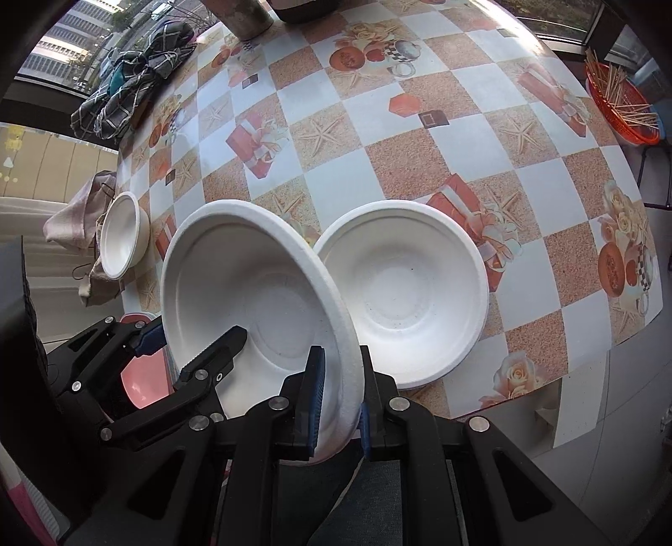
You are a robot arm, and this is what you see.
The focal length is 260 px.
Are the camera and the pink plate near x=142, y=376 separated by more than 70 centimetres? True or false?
False.
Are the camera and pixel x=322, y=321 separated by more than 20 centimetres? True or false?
False.
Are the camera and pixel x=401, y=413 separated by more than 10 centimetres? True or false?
False.
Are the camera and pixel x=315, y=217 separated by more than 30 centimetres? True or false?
False.
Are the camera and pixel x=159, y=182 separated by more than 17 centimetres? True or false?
True.
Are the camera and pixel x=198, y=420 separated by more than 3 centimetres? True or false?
True.
